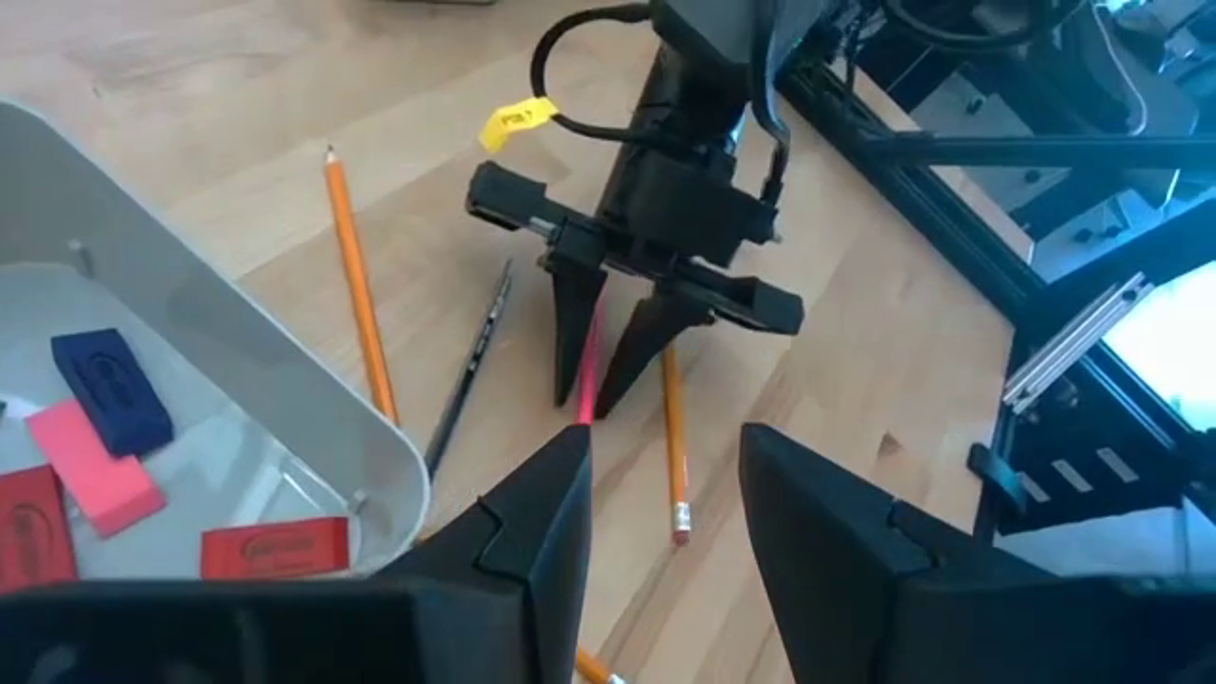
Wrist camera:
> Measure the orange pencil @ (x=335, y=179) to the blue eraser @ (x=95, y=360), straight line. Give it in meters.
0.138 m
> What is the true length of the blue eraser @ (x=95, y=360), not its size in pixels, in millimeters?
53 mm
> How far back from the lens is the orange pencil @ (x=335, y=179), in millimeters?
318 mm
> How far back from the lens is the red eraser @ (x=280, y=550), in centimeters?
23.2 cm
